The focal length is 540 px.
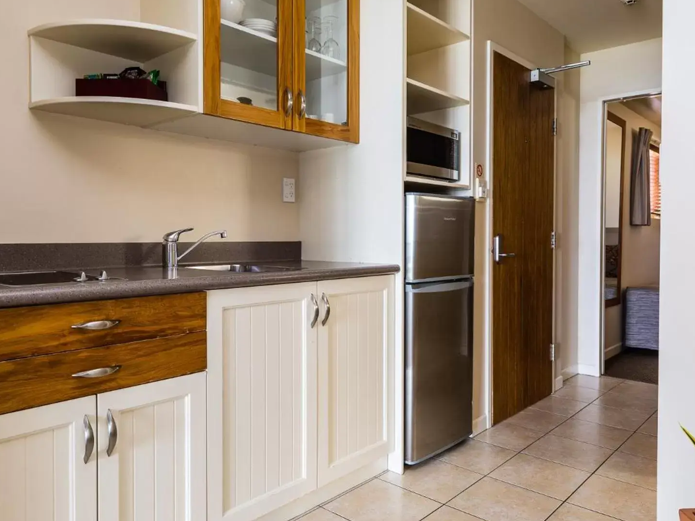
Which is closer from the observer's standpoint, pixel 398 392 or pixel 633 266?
pixel 398 392

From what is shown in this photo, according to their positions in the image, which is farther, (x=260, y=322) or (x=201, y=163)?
(x=201, y=163)

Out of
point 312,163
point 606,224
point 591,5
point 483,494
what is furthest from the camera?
point 606,224

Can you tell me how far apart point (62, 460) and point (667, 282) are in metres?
1.68

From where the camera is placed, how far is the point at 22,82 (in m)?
1.79

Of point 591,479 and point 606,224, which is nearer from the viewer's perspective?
point 591,479

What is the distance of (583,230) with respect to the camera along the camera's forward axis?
404 cm

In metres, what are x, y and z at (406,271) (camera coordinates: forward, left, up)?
(2.33, -0.26, -0.05)

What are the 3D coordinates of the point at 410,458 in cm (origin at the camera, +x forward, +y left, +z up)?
(237, -27, -86)

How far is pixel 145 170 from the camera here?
2103 millimetres

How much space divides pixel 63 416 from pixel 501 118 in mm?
2542

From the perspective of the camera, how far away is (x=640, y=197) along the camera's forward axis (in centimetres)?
513

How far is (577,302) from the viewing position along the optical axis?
4040 mm

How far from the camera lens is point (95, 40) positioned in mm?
1837

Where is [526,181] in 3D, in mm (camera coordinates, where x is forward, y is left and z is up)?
(3227, -1069, 473)

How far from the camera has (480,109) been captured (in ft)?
9.23

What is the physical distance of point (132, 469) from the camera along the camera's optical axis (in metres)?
1.44

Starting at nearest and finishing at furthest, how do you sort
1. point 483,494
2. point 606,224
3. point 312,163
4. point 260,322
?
point 260,322, point 483,494, point 312,163, point 606,224

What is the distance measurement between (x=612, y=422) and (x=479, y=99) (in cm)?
191

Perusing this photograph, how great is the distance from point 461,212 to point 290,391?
1.21m

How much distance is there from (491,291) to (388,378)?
0.91 meters

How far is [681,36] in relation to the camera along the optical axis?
1.51 meters

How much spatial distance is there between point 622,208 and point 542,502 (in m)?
3.56
